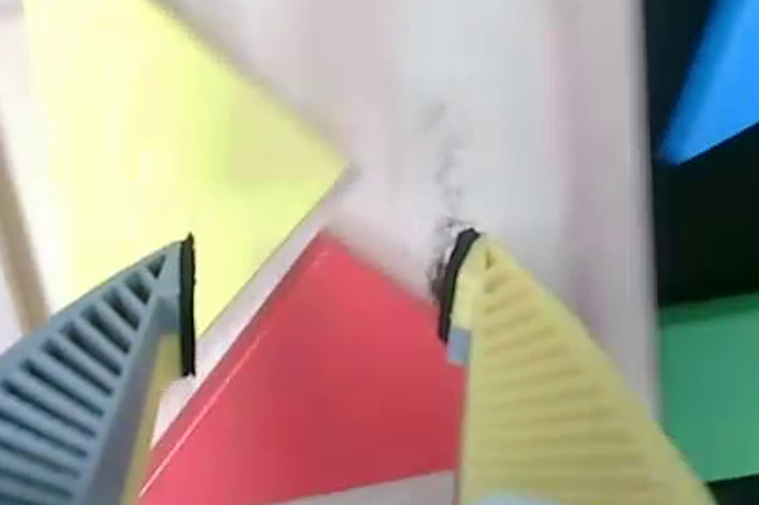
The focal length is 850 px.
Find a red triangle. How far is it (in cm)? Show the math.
Position in the image: (331, 395)
Edge pixels: (270, 298), (308, 495)
Apparent span = sqrt((308 - 270)^2 + (495 - 298)^2) = 201 px
True span: about 4.2 cm
Distance = focal length * true span / apparent span = 850 * 4.2 / 201 = 17.8 cm
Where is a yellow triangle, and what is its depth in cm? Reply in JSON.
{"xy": [170, 149], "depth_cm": 15.6}
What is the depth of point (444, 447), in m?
0.172
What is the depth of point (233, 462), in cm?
16.9
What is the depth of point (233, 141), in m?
0.156
